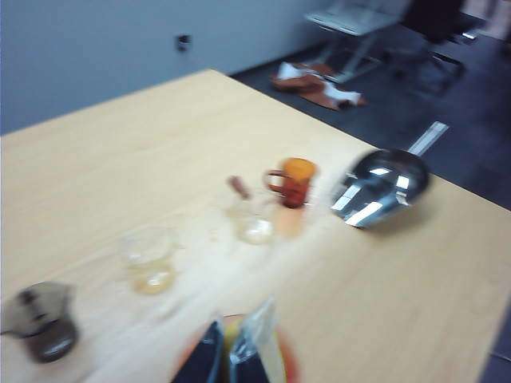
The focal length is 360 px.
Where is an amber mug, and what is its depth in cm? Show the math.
Location: (299, 171)
Endpoints: (279, 193), (312, 163)
Apparent span = √((312 - 279)² + (193 - 163)²) = 45 px
Real span ≈ 6.9 cm
Depth = focal length · real span / apparent span = 360 · 6.9 / 45 = 55.2 cm
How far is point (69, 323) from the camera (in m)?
0.362
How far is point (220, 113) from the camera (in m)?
0.781
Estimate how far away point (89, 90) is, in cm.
181.0
